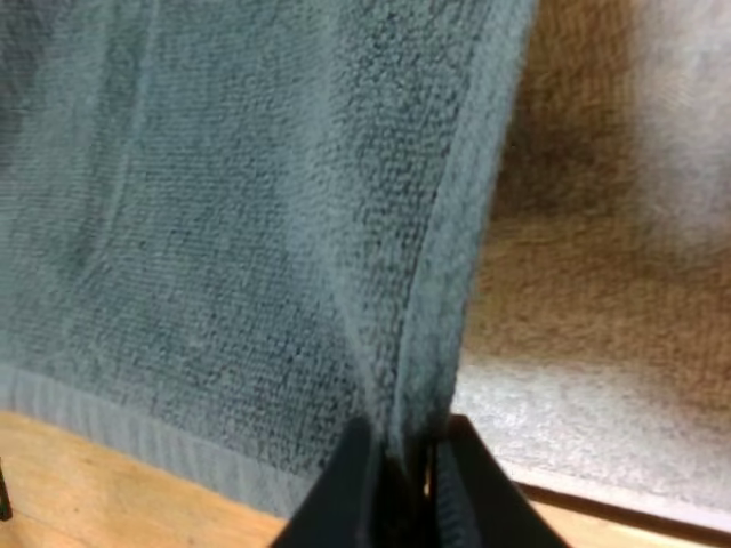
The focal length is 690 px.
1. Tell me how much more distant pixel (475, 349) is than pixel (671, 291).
The gap is 0.034 metres.
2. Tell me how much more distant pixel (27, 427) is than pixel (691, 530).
The gap is 0.179 metres.
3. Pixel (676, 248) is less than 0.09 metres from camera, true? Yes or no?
No.
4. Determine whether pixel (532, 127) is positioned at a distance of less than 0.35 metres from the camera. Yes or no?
Yes.
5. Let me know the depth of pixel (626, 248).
Somewhere near 0.168 metres.
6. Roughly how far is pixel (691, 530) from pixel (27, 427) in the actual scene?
That's roughly 0.313 metres.
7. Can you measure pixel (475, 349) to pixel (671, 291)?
Looks like 0.056 metres.
